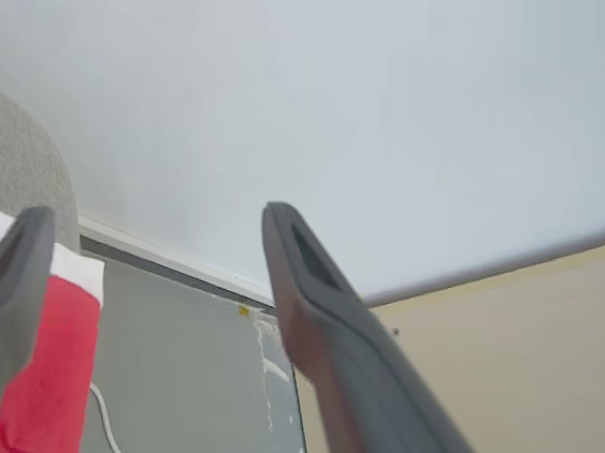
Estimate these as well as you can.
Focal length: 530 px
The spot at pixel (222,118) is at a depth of 468 millimeters.
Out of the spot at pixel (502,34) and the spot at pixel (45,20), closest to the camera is the spot at pixel (45,20).
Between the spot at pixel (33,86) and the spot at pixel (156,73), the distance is 103 millimeters.
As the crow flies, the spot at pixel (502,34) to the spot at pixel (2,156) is 387 millimeters.
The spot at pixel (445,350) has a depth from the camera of 879 millimeters.
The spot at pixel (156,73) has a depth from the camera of 407 millimeters.
